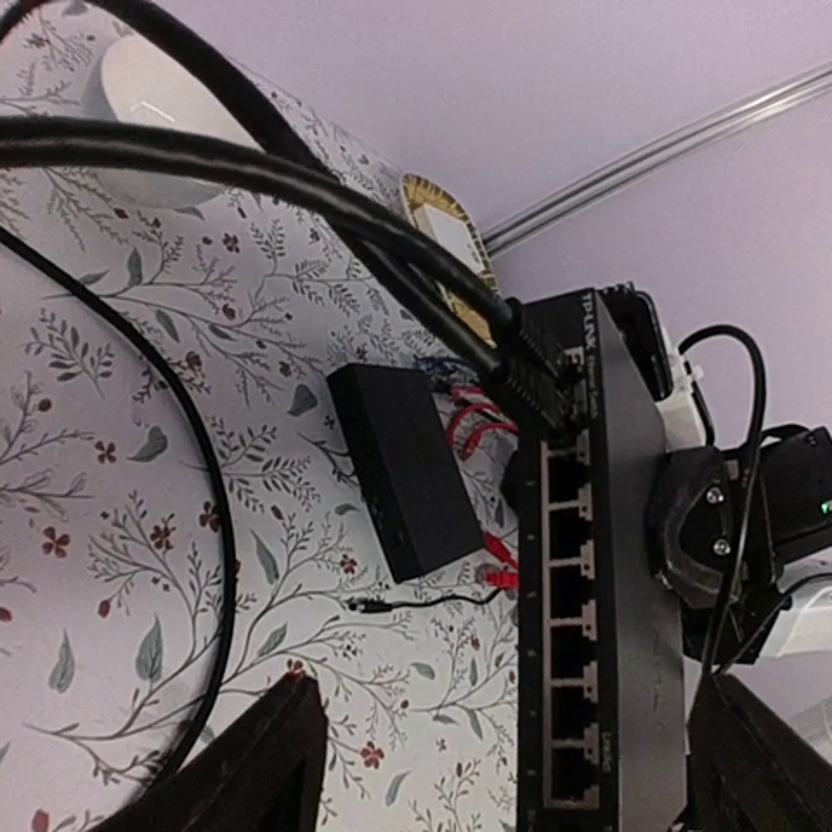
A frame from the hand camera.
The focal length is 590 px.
Prompt: tool tip to the shorter black box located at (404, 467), distance please
(in millimetres) Number only.
Response: 338

